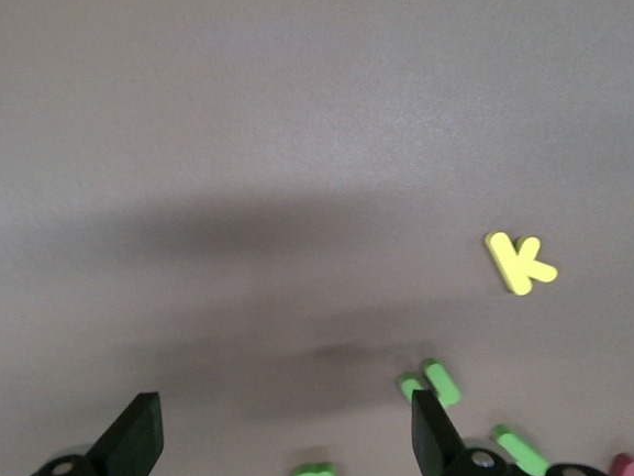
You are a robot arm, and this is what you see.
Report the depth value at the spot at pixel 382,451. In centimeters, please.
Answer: It's 22.2 cm away.
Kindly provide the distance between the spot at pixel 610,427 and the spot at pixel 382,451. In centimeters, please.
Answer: Straight line: 11.9 cm.
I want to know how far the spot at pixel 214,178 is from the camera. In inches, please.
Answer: Maybe 8.1 in.
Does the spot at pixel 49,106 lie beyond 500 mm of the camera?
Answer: no
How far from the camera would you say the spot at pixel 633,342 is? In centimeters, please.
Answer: 21.3 cm, roughly.
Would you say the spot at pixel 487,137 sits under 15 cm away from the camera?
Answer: no
